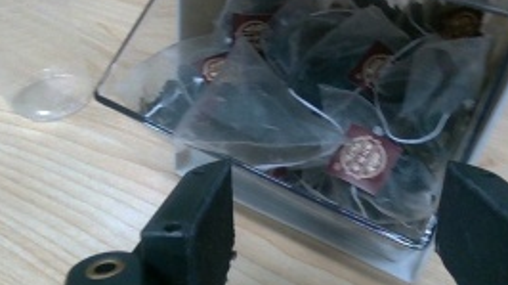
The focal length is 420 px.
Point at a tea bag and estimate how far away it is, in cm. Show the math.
Position in the image: (249, 121)
Endpoints: (208, 88), (315, 162)
Size in the image = √((315 - 208)² + (162 - 88)²) = 130 px
Real size ≈ 4.8 cm
Distance from the camera = focal length · real size / size in the image = 420 · 4.8 / 130 = 15.5 cm
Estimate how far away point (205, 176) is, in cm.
9.5
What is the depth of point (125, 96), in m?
0.17
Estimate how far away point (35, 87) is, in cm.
23.5
